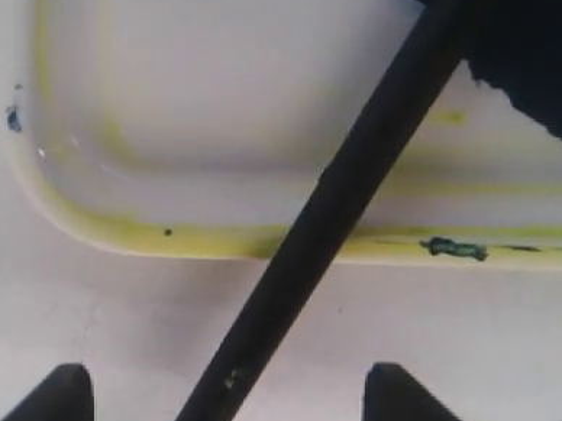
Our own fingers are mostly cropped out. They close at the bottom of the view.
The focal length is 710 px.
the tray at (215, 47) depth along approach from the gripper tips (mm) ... 68
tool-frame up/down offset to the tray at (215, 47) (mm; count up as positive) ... 52
